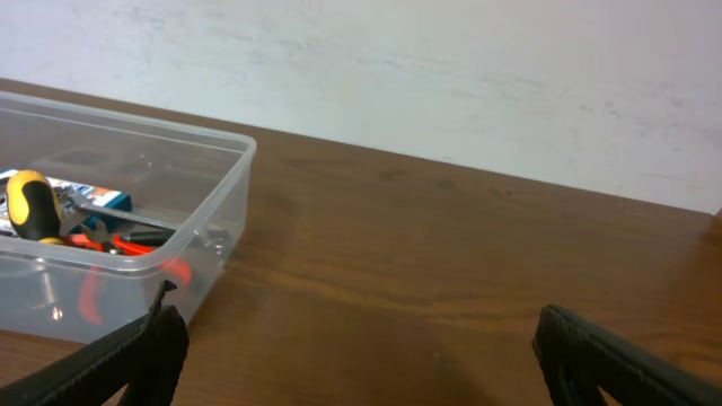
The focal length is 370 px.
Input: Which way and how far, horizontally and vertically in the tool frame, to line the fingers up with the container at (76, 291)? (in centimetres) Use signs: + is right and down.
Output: (-16.2, 6.2)
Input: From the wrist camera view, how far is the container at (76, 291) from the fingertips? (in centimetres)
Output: 19.8
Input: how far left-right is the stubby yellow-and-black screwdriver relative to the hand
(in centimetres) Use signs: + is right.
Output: -23.9
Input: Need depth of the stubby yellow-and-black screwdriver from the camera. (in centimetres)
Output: 26.7
